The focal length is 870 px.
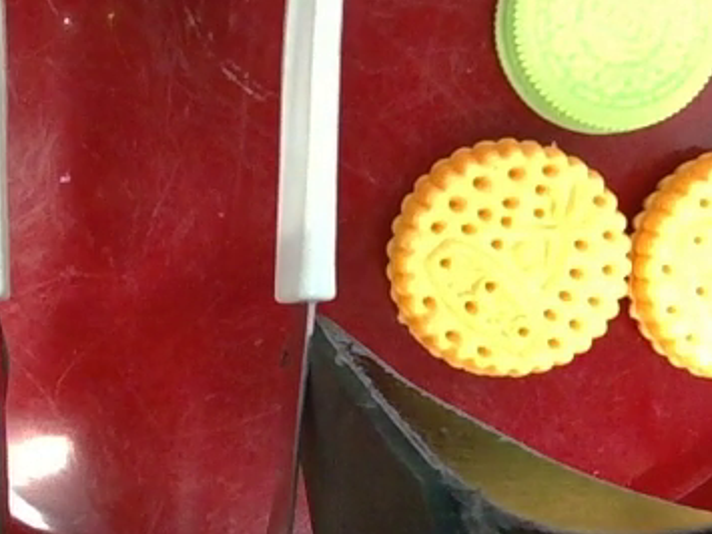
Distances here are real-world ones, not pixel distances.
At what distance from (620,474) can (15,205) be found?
14.4cm

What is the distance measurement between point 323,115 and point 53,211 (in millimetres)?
72

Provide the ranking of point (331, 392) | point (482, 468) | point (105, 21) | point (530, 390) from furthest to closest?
point (530, 390), point (105, 21), point (331, 392), point (482, 468)

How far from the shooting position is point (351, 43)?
0.18m

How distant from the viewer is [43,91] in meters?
0.17

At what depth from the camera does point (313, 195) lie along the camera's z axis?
130mm

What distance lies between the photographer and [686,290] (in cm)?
19.4

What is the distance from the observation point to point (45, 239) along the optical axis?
173 millimetres

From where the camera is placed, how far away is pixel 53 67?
0.553 feet

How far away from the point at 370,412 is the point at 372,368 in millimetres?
16

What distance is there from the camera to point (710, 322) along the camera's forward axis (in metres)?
0.20

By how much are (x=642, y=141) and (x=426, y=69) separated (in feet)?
0.16

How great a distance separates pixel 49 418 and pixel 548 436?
109 mm

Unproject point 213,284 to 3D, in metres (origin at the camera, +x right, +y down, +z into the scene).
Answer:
(-0.030, 0.004, 0.182)

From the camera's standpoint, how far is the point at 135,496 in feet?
0.60

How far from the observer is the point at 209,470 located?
0.19 m

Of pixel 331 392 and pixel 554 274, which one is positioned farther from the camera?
pixel 554 274

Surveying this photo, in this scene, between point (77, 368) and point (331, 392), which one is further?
point (77, 368)

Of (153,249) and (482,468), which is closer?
(482,468)

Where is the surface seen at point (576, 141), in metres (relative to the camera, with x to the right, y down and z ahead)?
(0.044, -0.026, 0.195)

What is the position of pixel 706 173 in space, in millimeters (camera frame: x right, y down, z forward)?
(68, -19, 193)

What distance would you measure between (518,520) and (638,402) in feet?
0.48

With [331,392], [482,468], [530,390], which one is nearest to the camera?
[482,468]
